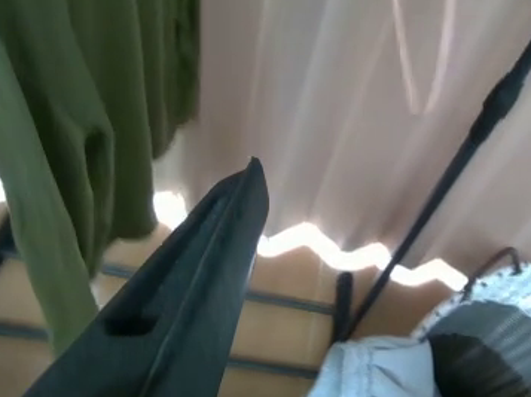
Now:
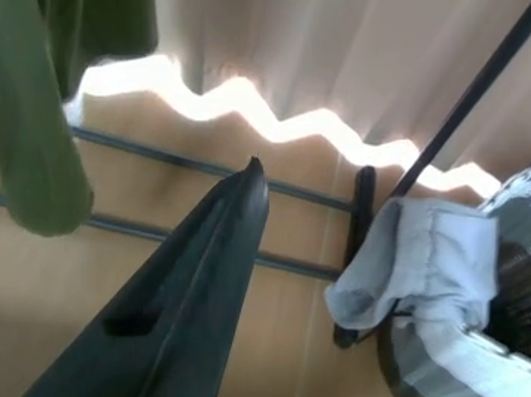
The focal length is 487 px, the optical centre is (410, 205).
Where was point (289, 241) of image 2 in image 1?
[278, 346]
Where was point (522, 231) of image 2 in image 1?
[476, 327]
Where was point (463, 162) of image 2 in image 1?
[429, 259]
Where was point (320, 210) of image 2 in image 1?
[305, 315]
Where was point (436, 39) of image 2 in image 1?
[389, 177]
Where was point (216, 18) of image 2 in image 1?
[212, 171]
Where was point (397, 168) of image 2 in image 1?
[373, 269]
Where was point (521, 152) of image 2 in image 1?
[478, 249]
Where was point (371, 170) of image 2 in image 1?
[348, 275]
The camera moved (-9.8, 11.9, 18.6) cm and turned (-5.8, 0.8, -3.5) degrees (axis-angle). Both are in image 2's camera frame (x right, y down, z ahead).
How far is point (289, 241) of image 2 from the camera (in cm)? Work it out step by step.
Same point in image 1: (278, 346)
Lens distortion: small
Without the rotation = (278, 346) rotated by (5.8, -0.8, 3.5) degrees = (267, 286)
Shift in y = 286 - 241 = 45 px
Pixels from centre = 286 - 205 = 81 px
Depth = (focal length × move down - pixels from centre × move ahead) / shift = (487 × 11.9 - 81 × 18.6) / 45 = (5795.3 - 1506.6) / 45 = 4288.7 / 45 = 95.3 cm
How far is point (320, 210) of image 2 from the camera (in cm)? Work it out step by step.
Same point in image 1: (305, 315)
Lens distortion: small
Without the rotation = (305, 315) rotated by (5.8, -0.8, 3.5) degrees = (295, 258)
Shift in y = 258 - 210 = 48 px
Pixels from centre = 258 - 205 = 53 px
Depth = (focal length × move down - pixels from centre × move ahead) / shift = (487 × 11.9 - 53 × 18.6) / 48 = (5795.3 - 985.8) / 48 = 4809.5 / 48 = 100.2 cm
